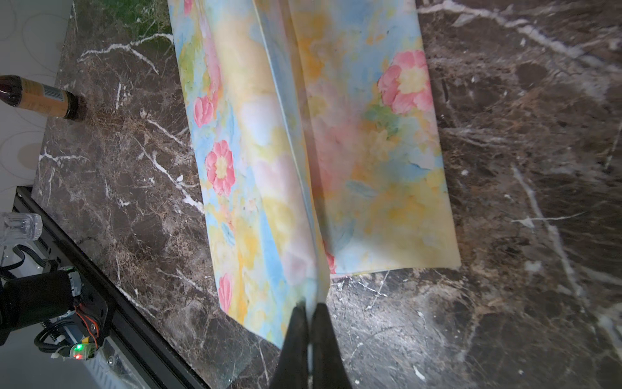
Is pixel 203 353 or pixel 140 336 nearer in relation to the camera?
pixel 203 353

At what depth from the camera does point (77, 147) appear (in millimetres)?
373

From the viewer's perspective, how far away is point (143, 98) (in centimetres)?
30.7

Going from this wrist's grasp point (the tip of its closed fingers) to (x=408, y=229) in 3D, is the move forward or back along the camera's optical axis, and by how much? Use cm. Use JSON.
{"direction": "forward", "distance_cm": 6.8}

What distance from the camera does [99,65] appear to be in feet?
1.168

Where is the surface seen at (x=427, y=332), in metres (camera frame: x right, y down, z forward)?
(0.086, 0.096, 0.161)

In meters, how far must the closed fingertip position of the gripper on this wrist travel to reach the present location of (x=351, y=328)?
0.109

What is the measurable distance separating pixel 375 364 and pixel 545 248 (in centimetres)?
14.1

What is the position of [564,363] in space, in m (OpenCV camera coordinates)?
(0.154, 0.097, 0.132)

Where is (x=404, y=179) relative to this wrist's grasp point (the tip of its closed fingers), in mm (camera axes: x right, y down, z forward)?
(70, -60, 68)

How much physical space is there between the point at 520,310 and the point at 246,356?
233mm

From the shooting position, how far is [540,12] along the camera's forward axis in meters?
0.144

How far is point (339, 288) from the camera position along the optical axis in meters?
0.187

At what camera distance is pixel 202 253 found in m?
0.251

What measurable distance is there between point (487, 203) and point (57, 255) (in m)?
0.599

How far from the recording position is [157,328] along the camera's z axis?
0.905 feet

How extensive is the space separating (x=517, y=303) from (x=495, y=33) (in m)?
0.173

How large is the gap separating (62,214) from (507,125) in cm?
62.5

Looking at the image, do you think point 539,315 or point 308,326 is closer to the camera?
point 308,326

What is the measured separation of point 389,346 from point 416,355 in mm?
19

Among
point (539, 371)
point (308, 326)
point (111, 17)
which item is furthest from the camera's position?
point (111, 17)

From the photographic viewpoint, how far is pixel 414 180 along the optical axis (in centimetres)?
16.1

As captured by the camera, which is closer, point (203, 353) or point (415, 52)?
point (415, 52)

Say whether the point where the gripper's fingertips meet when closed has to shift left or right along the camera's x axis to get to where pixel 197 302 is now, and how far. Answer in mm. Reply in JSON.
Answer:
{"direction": "left", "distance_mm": 130}

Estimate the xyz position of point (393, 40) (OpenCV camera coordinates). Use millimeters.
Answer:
(63, -110, 167)

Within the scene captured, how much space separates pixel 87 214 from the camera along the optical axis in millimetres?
353

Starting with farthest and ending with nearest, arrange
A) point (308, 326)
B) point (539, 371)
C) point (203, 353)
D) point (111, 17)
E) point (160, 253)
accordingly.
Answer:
1. point (111, 17)
2. point (160, 253)
3. point (203, 353)
4. point (539, 371)
5. point (308, 326)
